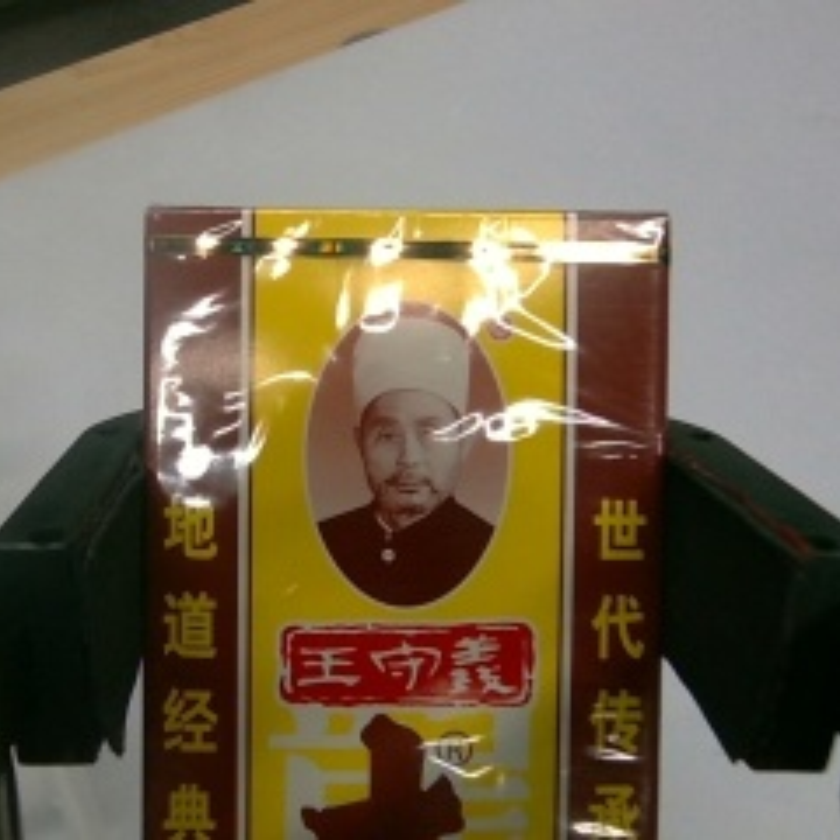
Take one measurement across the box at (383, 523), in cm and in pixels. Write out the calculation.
Actual size ~ 5.1 cm
Endpoints: (149, 522), (657, 526)
Size in pixels = sqrt((657 - 149)**2 + (526 - 522)**2) = 508 px
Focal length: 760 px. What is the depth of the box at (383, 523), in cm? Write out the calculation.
Distance from the camera = focal length * actual size / size in pixels = 760 * 5.1 / 508 = 7.6 cm
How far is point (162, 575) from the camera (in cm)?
7.5
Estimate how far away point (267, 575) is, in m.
0.075
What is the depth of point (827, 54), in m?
0.373
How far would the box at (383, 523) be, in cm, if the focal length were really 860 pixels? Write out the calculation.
Distance from the camera = focal length * actual size / size in pixels = 860 * 5.1 / 508 = 8.6 cm
